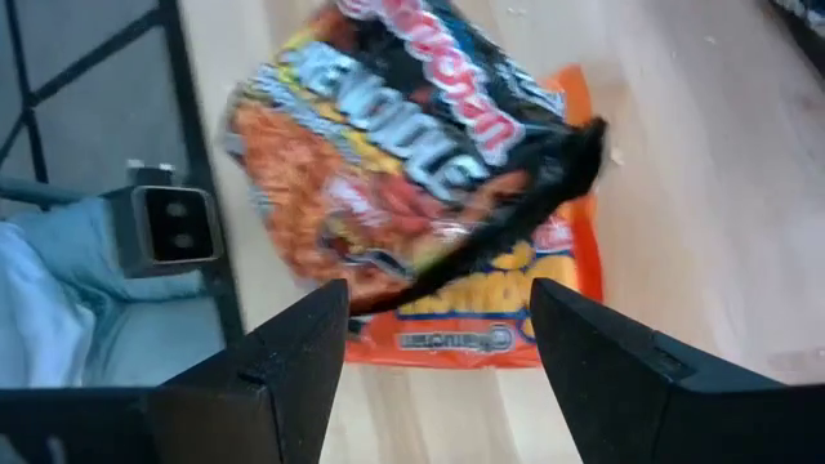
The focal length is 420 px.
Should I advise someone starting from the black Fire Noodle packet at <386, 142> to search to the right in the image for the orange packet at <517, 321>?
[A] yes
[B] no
A

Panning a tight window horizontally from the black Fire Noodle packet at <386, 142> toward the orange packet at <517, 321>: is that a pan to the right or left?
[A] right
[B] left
A

